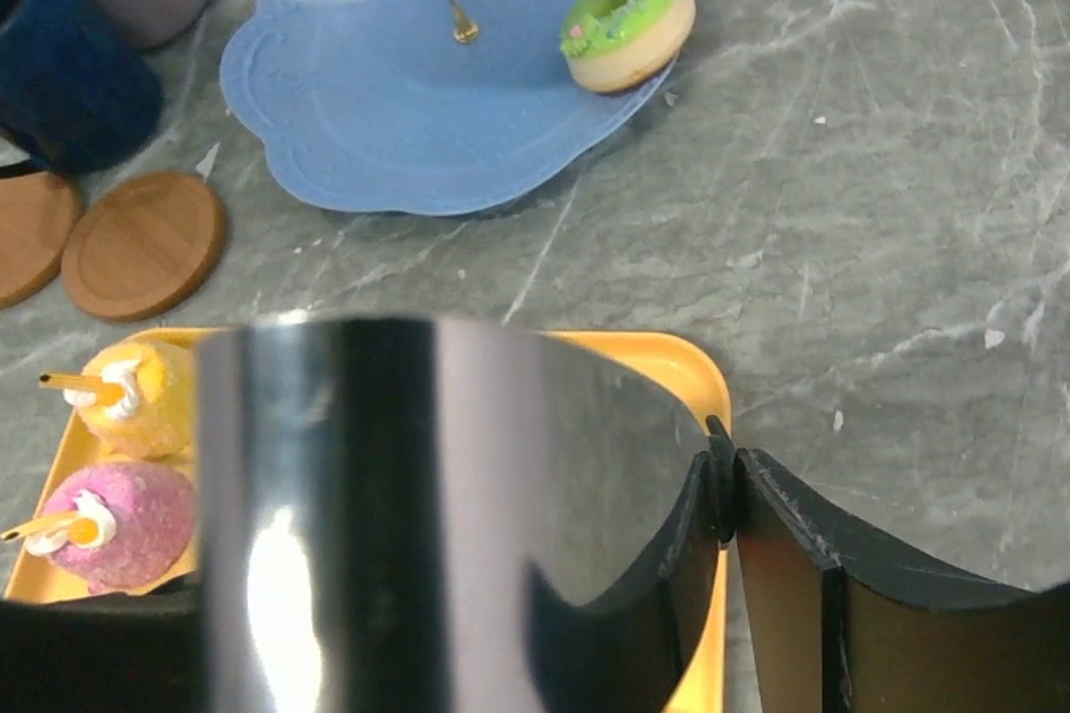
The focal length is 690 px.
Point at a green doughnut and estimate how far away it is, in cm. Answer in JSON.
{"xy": [589, 32], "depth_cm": 32.7}
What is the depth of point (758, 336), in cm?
30.1
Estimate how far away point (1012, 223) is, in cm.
30.4
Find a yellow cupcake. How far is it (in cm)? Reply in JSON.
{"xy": [144, 425], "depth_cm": 29.9}
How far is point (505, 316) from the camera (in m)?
0.324
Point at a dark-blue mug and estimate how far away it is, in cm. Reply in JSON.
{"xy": [56, 85], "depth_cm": 34.5}
